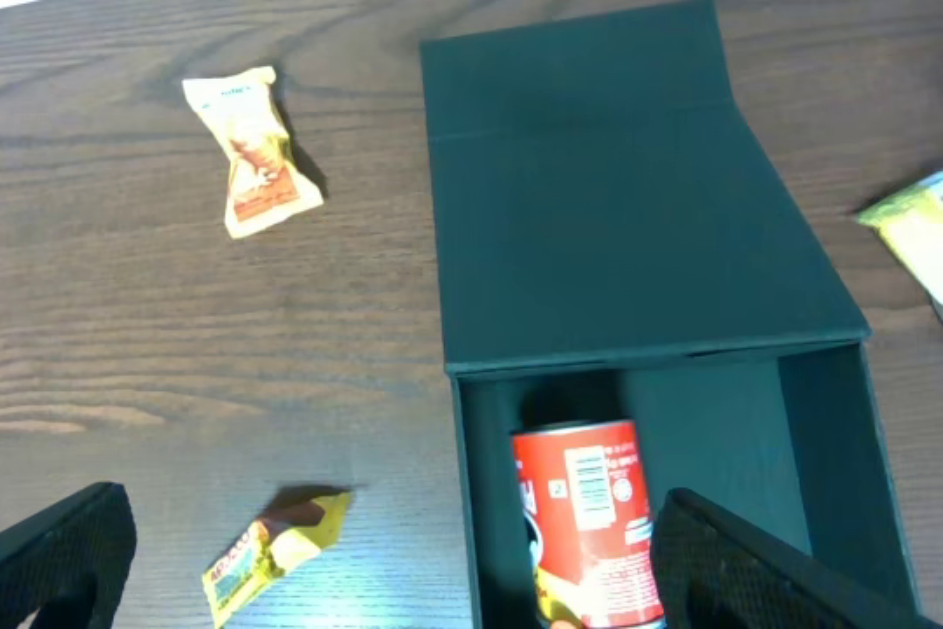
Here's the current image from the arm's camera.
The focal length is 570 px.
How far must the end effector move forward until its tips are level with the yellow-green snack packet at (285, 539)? Along the tool axis, the yellow-green snack packet at (285, 539) sits beyond the tool tip by 16.6cm.
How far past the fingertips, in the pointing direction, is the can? For the fingertips to be even with the can, the arm must advance 14.6cm.
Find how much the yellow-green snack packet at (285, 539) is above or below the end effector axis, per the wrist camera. The up/down offset of the yellow-green snack packet at (285, 539) from the tool axis, in the tool frame, is 18.8cm down.
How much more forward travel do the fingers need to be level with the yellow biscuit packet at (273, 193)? The fingertips would draw level with the yellow biscuit packet at (273, 193) after a forward move of 30.0cm.
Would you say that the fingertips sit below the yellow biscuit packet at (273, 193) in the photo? Yep.
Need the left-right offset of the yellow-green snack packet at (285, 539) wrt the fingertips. The left/right displacement of the yellow-green snack packet at (285, 539) relative to the tool tip is 6.0cm left.
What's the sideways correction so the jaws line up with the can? Taken left-right from the claw, the can is located 9.5cm right.
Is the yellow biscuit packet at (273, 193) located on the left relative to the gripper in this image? Yep.
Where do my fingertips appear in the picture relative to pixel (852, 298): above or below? In the picture, the fingertips are below pixel (852, 298).
